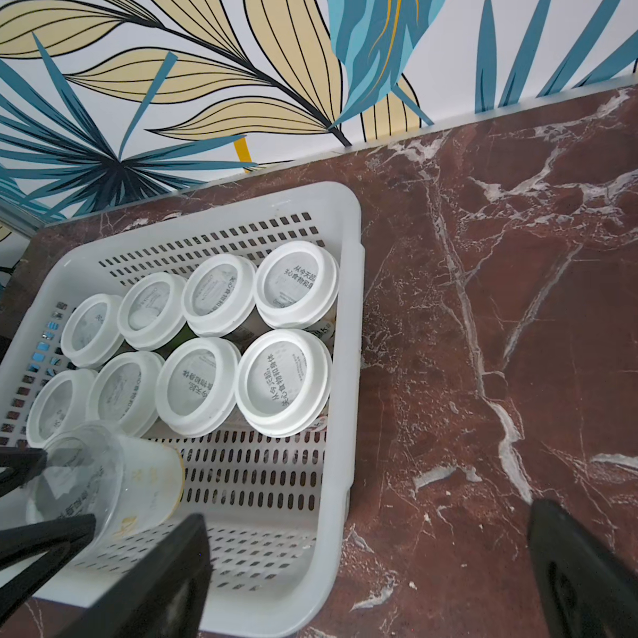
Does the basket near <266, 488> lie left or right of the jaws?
left
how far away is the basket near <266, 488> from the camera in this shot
about 11.9 inches
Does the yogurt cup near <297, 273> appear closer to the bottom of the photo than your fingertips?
no
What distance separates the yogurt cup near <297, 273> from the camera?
about 11.2 inches
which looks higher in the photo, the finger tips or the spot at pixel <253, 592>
the finger tips
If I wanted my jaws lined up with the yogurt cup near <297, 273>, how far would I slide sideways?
left by 2.3 inches
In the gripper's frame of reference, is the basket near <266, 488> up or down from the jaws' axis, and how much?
down by 6.7 inches
